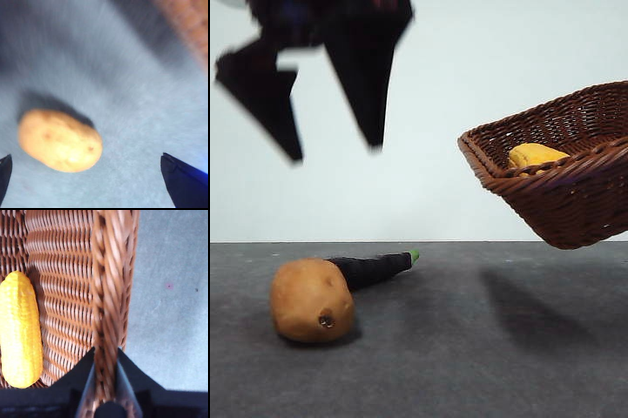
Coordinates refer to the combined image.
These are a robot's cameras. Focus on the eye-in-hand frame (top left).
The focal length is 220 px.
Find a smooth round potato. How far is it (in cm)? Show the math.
Position in the image: (60, 141)
Edge pixels: (21, 120), (96, 162)
Span in the image = √((96 - 21)² + (162 - 120)²) = 86 px
True span ≈ 9.3 cm
Distance from the camera = focal length × true span / span in the image = 220 × 9.3 / 86 = 23.8 cm
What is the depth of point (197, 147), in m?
0.279
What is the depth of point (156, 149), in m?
0.277
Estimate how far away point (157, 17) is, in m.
0.272
